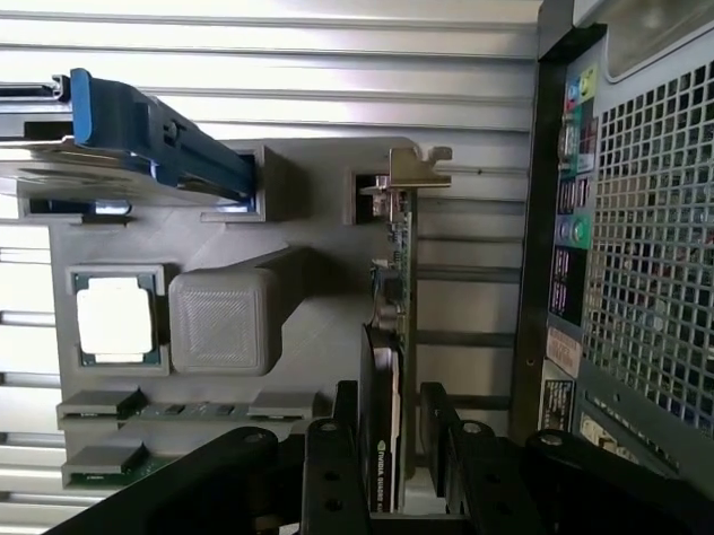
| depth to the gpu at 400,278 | 0.19 metres |
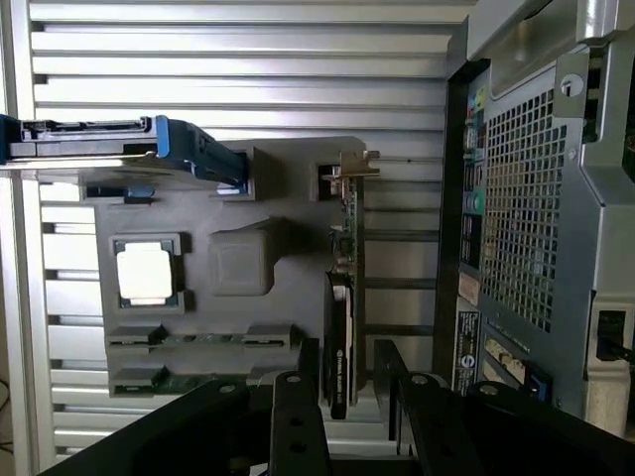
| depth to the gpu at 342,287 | 0.24 metres |
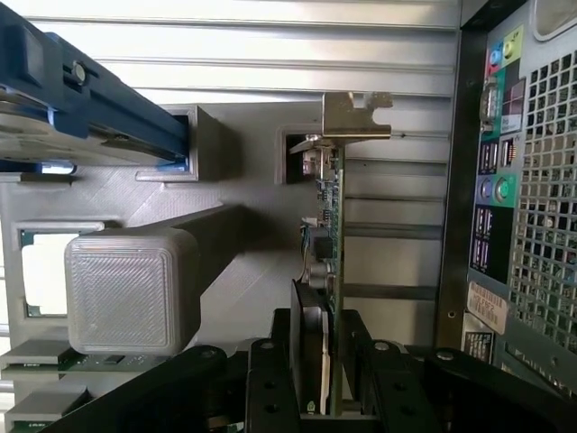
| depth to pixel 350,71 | 0.22 metres |
